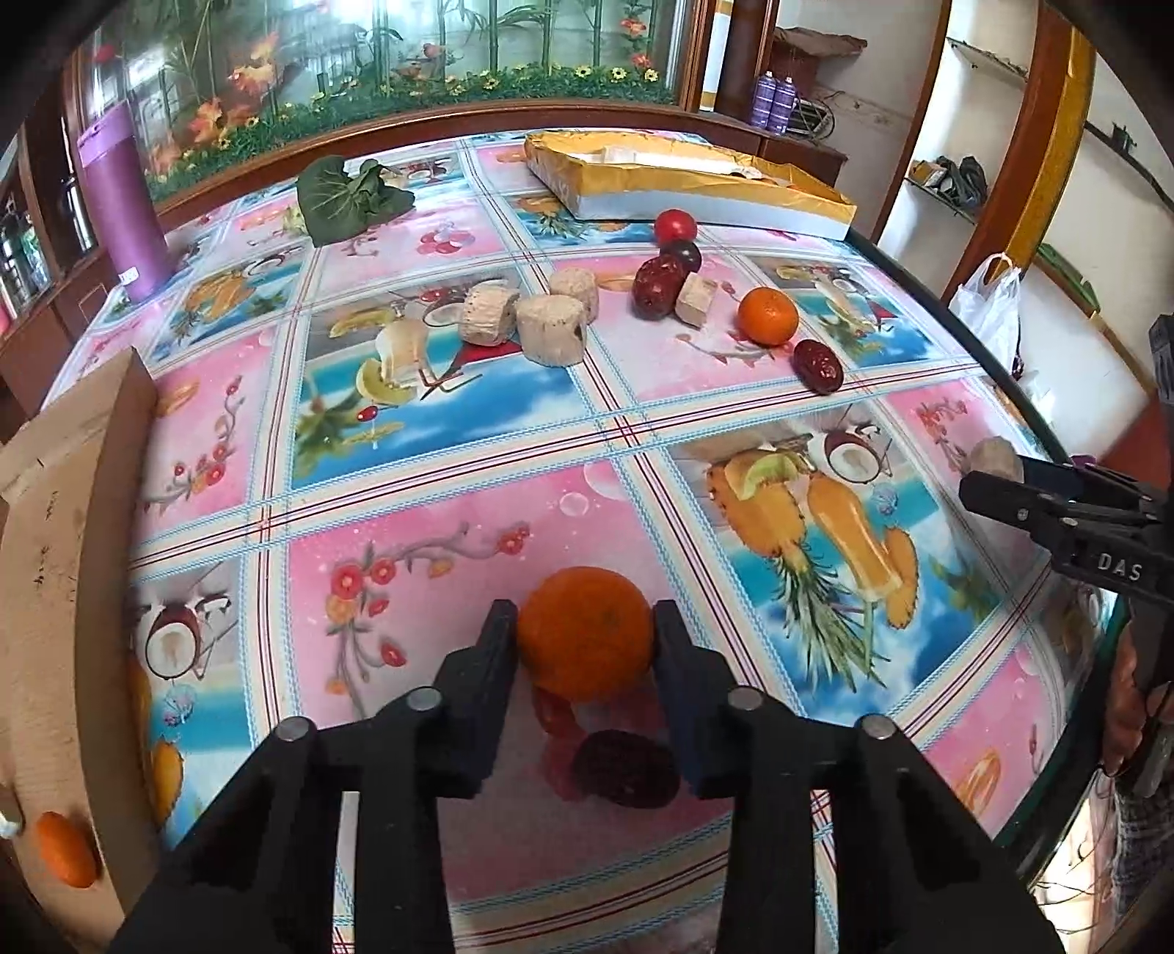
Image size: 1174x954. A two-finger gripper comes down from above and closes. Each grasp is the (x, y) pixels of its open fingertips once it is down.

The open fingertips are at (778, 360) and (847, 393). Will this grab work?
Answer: Yes

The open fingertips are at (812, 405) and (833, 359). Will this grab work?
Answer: Yes

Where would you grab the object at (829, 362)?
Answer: [[752, 356], [868, 392]]

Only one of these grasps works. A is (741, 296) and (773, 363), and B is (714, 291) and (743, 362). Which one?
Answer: A

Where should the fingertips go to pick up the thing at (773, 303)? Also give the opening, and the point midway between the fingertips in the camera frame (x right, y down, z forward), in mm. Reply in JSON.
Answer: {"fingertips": [[733, 294], [768, 365]], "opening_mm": 67, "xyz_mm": [88, -90, 218]}

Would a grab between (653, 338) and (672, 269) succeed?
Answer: Yes

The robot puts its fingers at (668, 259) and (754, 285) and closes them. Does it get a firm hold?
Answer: No

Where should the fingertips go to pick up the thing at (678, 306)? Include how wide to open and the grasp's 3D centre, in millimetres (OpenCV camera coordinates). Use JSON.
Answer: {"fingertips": [[627, 275], [718, 338]], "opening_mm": 69, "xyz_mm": [45, -101, 222]}

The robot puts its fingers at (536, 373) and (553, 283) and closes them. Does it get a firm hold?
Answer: Yes

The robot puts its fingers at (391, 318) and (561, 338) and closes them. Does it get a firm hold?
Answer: No

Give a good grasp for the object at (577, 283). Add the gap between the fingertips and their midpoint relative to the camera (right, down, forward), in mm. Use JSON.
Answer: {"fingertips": [[445, 323], [619, 319]], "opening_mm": 84, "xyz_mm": [-25, -83, 204]}

